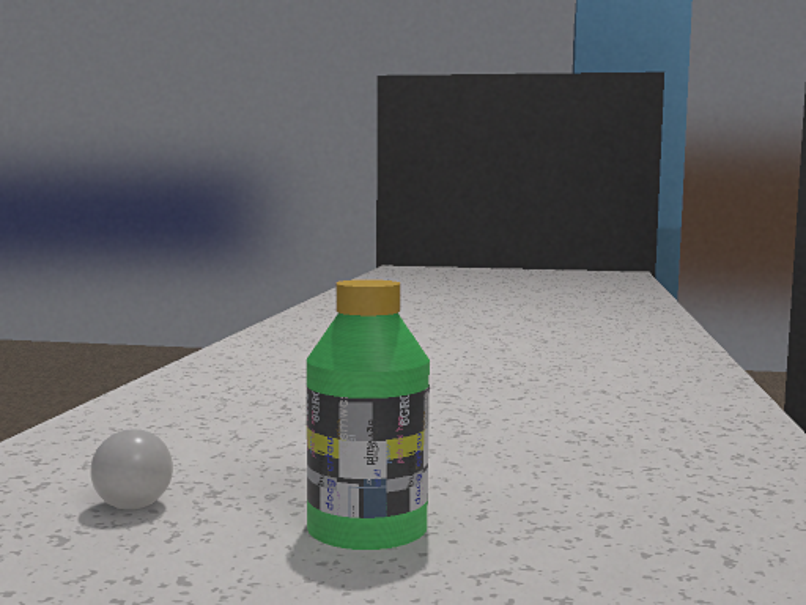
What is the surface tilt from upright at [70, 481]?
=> 90°
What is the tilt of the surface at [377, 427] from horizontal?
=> 90°
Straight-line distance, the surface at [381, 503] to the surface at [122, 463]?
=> 130 mm
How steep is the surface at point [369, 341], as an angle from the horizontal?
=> 56°
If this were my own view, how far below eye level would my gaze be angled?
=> 8°
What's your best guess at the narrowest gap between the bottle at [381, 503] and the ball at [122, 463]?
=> 72 mm
